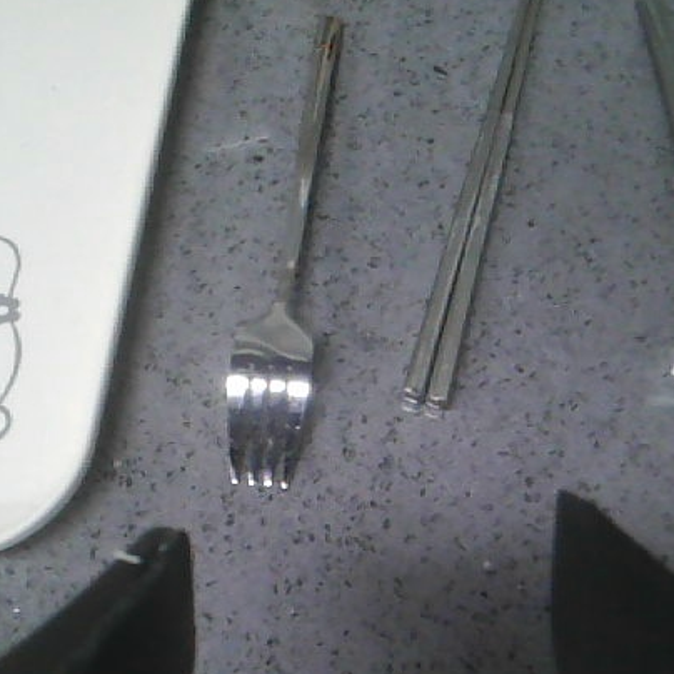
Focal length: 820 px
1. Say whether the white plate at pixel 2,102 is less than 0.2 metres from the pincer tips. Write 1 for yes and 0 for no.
0
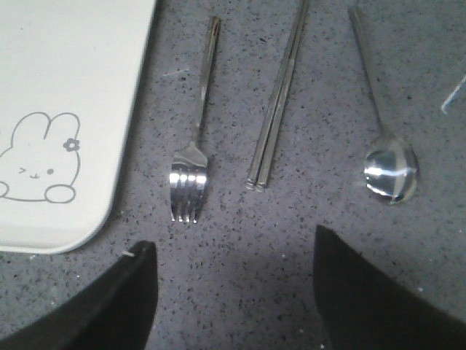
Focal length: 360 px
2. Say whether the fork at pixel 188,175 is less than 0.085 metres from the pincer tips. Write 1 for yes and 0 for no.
0
